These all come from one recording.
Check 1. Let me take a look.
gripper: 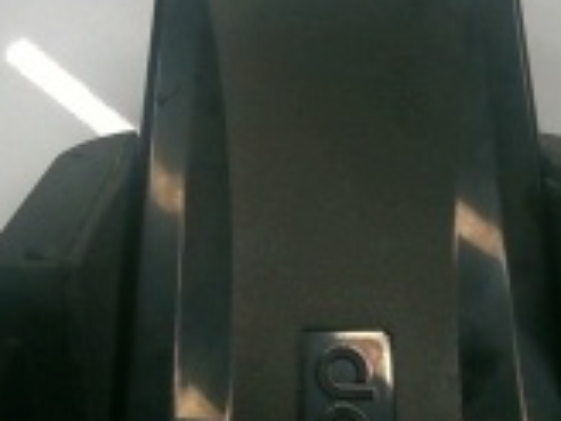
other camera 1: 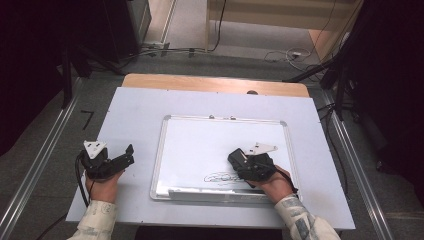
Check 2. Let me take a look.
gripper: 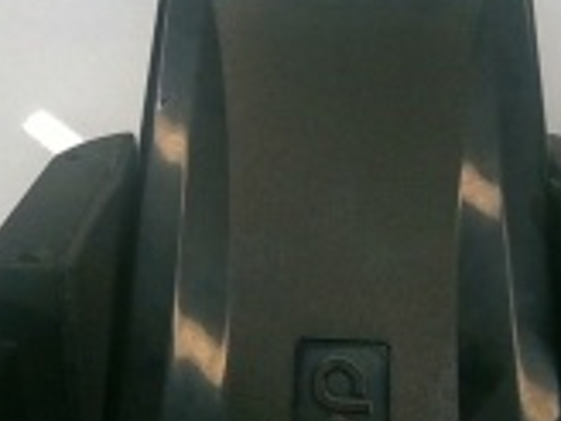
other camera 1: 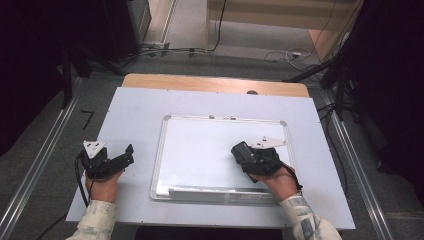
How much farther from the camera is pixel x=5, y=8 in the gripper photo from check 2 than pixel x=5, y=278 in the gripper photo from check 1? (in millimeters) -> 113 mm
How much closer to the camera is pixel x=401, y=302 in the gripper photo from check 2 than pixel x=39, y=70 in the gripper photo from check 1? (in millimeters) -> 57 mm
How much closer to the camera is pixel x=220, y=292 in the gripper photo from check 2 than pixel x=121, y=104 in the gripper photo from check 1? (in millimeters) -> 54 mm
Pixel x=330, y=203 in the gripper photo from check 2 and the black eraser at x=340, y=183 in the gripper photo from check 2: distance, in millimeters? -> 3 mm
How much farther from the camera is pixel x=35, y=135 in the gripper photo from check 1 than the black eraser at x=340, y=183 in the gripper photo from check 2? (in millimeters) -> 46 mm
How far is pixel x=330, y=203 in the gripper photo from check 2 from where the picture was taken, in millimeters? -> 82 mm
